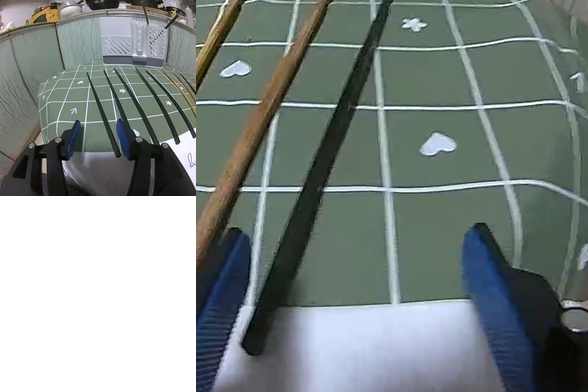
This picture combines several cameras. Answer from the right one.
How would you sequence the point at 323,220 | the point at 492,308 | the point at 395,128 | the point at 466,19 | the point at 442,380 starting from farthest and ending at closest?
the point at 466,19, the point at 395,128, the point at 323,220, the point at 442,380, the point at 492,308

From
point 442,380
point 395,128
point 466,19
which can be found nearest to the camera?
point 442,380

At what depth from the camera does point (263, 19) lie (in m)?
0.245

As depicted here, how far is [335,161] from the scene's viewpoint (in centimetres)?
18.1

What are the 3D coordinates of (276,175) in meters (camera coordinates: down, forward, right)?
(-0.008, 0.174, -0.046)

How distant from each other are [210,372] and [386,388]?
6.2cm

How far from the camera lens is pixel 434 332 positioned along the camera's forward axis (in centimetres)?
14.0

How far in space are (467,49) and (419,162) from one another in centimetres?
9.1

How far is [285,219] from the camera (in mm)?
162

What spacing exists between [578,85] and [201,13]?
0.233m

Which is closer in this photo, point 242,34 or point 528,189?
point 528,189

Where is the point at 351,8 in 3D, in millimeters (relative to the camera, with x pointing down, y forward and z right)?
(-116, 259, -25)

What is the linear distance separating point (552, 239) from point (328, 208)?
93 mm

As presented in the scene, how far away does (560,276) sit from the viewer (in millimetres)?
185

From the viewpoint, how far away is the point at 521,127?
0.200 m

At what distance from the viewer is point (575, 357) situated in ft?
0.249

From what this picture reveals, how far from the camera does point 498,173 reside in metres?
0.182

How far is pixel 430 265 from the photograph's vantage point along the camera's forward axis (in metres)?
0.154

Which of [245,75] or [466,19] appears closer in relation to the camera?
[245,75]

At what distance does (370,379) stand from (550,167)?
118 mm

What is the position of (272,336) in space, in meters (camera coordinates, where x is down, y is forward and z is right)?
(0.046, 0.133, -0.037)

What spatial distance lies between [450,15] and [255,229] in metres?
0.184

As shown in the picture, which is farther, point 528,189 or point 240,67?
point 240,67
